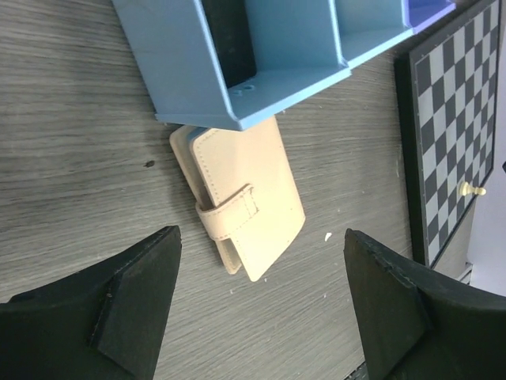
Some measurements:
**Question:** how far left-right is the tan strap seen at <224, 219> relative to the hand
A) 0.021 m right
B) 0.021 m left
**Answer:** B

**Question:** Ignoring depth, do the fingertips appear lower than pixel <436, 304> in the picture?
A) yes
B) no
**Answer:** B

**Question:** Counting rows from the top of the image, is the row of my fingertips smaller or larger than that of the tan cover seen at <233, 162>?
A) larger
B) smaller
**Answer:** A

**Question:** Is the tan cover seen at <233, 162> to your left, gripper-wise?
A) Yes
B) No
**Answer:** A

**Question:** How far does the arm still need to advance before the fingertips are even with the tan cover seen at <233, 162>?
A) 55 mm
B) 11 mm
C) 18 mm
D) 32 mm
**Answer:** A

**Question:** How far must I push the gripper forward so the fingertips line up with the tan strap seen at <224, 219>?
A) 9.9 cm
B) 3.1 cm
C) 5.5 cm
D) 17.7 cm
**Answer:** B

